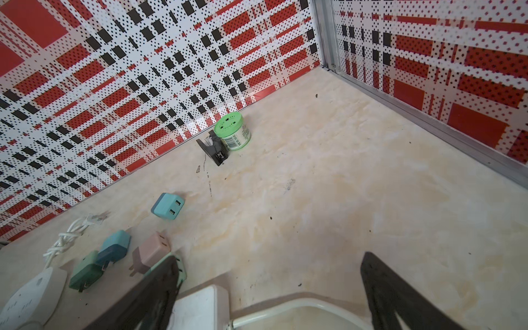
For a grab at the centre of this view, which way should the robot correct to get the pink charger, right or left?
left

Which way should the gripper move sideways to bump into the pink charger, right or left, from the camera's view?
left

